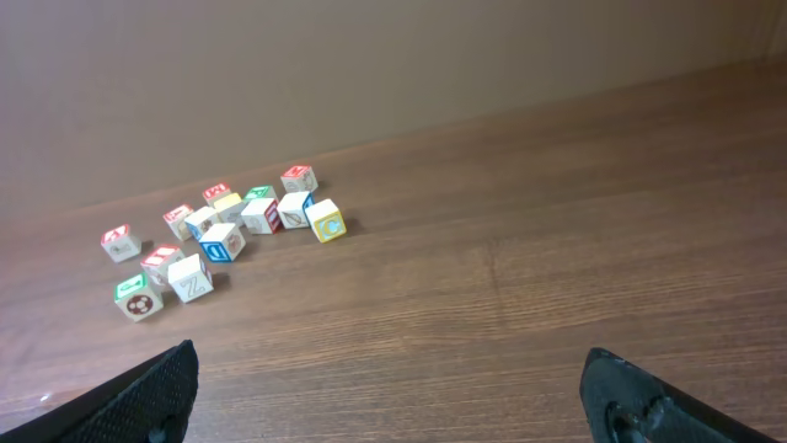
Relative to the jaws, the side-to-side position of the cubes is 17.8 cm left.
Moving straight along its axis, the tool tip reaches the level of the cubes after 29.9 cm.
